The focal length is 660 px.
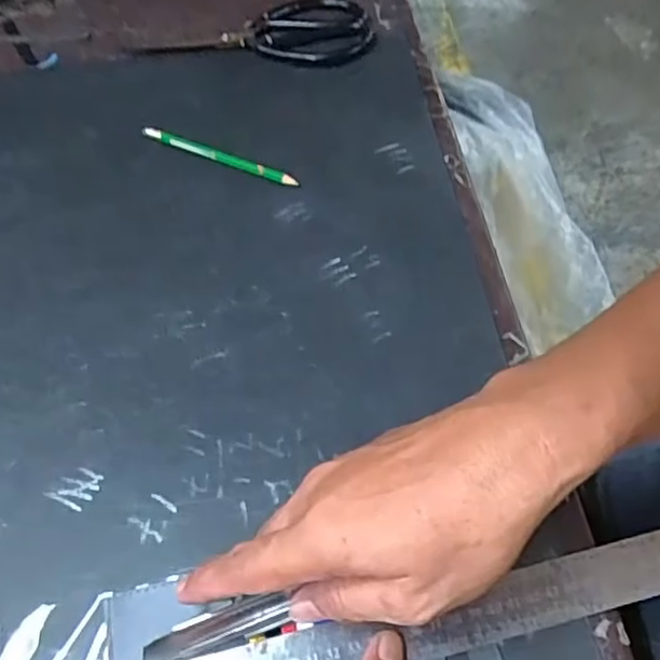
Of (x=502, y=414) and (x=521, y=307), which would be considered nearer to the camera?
(x=502, y=414)

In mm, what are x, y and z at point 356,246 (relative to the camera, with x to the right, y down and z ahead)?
(18, -57, 456)

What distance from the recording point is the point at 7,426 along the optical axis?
1.263 feet

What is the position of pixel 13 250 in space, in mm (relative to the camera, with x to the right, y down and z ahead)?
(-225, -56, 472)

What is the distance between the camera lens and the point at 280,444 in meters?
0.37

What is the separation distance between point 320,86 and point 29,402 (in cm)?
35.0

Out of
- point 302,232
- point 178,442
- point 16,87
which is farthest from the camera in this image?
point 16,87

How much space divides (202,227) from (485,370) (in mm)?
225

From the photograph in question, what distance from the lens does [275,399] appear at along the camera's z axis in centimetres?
38.9

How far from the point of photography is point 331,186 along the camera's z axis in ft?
1.62

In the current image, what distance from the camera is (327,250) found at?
0.45 metres

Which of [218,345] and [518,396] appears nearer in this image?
[518,396]

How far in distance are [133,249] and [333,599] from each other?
0.941ft

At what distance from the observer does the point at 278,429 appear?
1.232 feet

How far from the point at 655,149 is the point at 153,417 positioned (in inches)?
68.99

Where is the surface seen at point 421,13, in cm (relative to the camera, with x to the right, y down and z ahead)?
(29.4, -102.2, 214.2)

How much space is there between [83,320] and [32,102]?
26.7cm

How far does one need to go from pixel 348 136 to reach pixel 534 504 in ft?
1.16

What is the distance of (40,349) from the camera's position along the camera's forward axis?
0.42 m

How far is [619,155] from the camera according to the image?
1734 millimetres

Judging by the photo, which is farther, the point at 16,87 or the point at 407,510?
the point at 16,87

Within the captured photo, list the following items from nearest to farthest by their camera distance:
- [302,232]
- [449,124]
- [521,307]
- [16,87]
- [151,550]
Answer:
[151,550]
[302,232]
[449,124]
[16,87]
[521,307]

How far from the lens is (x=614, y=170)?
1692 mm
